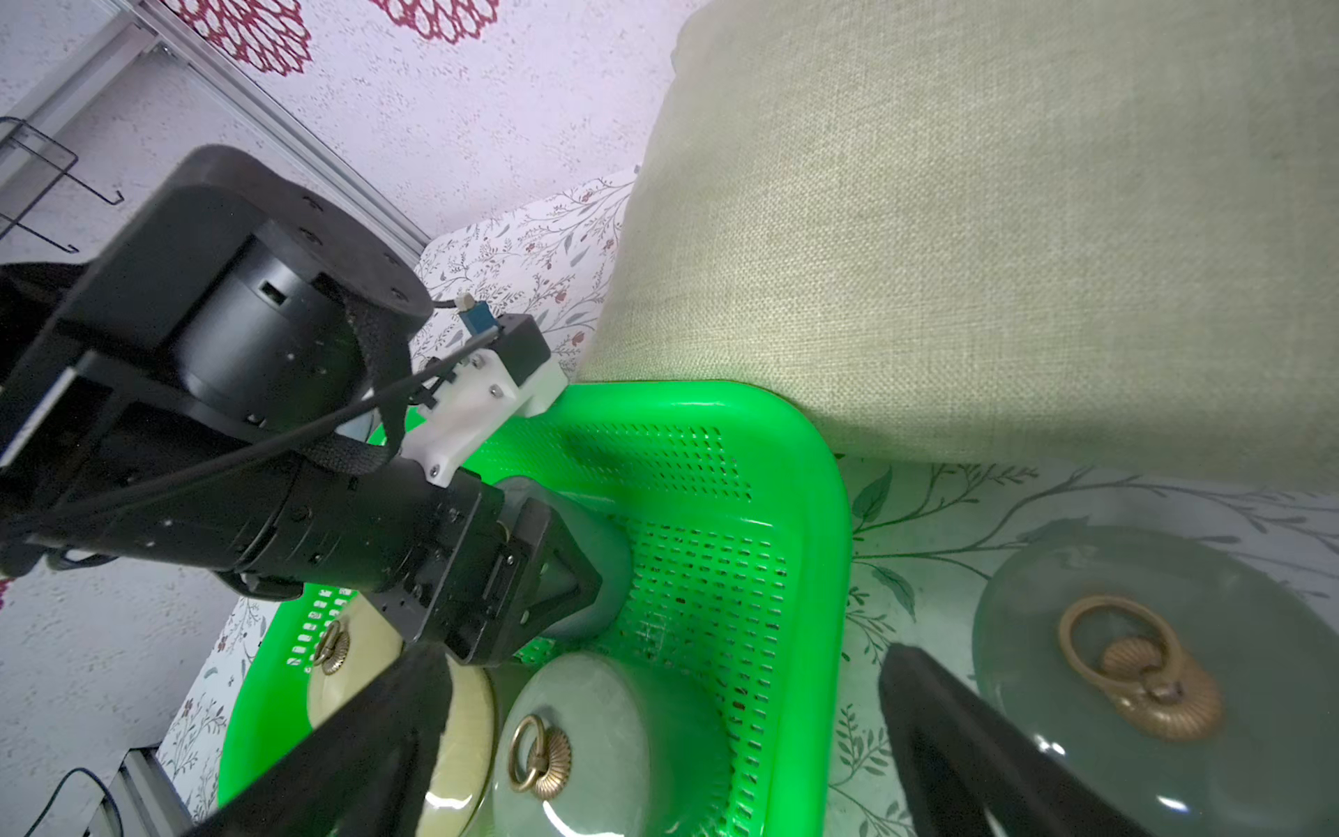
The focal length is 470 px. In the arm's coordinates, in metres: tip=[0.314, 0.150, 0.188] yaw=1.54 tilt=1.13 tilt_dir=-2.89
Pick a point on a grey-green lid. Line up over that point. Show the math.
Grey-green lid: at (1145, 674)
Going straight down, the gripper lands at: (794, 704)
Error right in the picture ≈ 0.092 m
Error up in the picture ≈ 0.005 m
Picture right, in the arm's axes = (cos(yaw), sin(yaw)) = (cos(1.54), sin(1.54)) = (0.031, 1.000)
Picture up, in the arm's axes = (-sin(yaw), cos(yaw)) = (-1.000, 0.031)
Move = error right · picture right + error up · picture up = 0.092 · (0.031, 1.000) + 0.005 · (-1.000, 0.031) = (-0.002, 0.092) m
New position = tip + move = (0.314, 0.150) + (-0.002, 0.092) = (0.312, 0.242) m
Distance to move = √((-0.002)² + 0.092²) = 0.092 m
Already lined up (within 0.02 m)? 0.092 ≥ 0.02, so no
